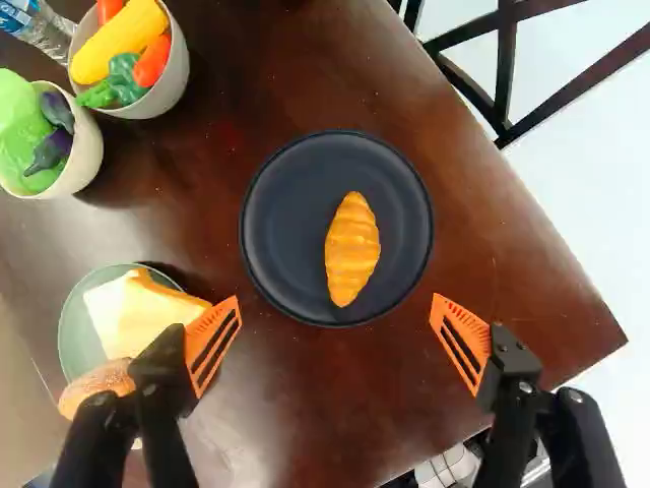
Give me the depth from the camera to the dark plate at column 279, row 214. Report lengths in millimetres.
340 millimetres
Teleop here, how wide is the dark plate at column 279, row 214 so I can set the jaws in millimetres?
256 millimetres
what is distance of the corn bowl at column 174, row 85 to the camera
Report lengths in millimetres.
320 millimetres
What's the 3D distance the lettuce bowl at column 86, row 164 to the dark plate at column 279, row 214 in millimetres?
286 millimetres
